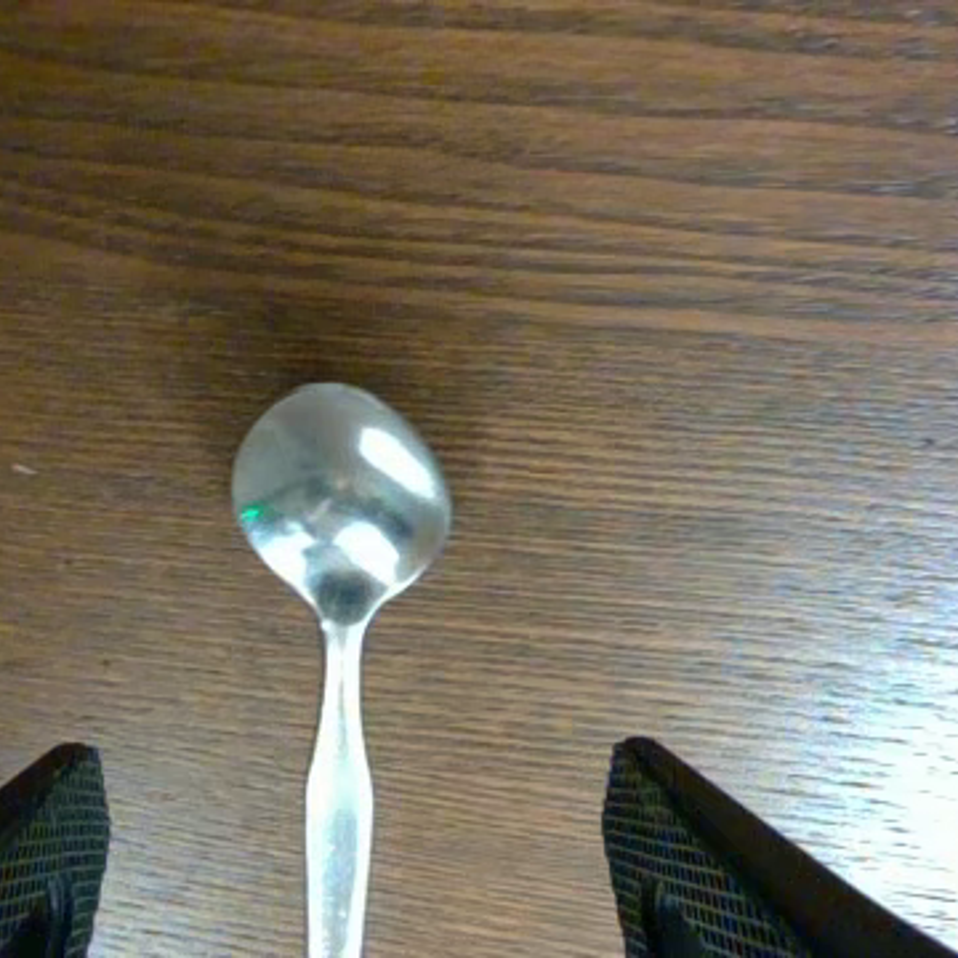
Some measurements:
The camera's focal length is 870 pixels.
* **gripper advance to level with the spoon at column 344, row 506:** 2.4cm
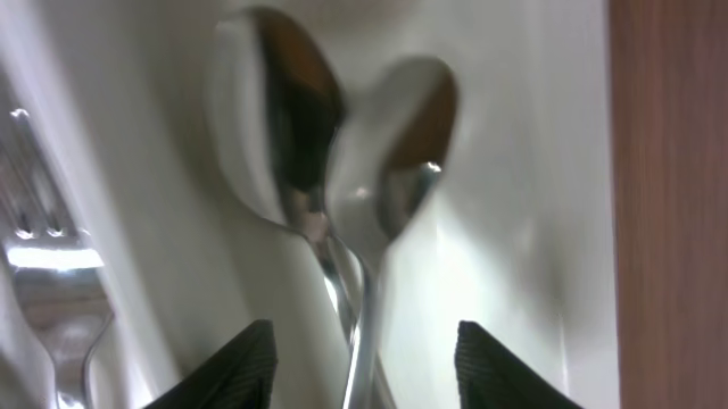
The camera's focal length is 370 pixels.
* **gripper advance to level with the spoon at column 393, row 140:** 4.1cm
